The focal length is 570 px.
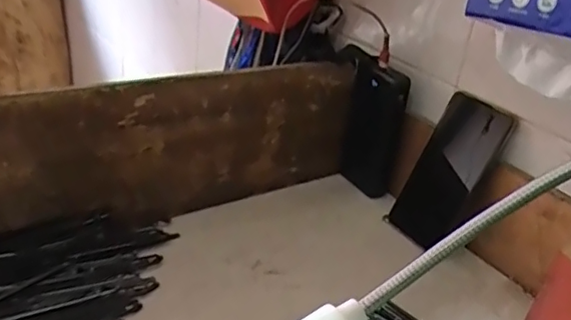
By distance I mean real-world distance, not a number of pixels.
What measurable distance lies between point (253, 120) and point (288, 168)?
0.313ft

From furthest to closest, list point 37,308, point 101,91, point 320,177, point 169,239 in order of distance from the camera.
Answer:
point 320,177
point 169,239
point 101,91
point 37,308

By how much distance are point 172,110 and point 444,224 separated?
12.35 inches

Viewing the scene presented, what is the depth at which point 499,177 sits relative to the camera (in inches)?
22.98

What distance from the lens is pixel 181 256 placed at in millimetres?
556

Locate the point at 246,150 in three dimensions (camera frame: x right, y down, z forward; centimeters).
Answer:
(-4.3, -1.1, 63.9)

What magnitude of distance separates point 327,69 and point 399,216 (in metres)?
0.187

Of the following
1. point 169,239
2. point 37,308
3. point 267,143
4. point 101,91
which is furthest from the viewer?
point 267,143

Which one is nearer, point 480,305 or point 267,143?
point 480,305

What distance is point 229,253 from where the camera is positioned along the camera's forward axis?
576 millimetres

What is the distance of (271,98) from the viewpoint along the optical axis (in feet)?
2.042

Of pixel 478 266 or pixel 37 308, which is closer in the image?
pixel 37 308

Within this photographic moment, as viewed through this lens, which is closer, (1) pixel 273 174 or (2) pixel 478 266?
(2) pixel 478 266

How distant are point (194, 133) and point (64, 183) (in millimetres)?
138

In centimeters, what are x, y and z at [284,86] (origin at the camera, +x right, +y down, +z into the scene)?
(-0.1, -8.1, 62.8)

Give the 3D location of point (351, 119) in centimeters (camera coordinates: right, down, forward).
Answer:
(7.9, -4.9, 69.0)

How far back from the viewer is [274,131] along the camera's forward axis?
2.138ft

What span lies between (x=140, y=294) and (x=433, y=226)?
0.322 metres

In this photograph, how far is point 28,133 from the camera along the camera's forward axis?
1.582 feet

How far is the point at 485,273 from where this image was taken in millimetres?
598

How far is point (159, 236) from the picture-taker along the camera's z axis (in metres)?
0.568

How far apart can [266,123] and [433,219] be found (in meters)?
0.213

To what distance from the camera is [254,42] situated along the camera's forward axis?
775mm
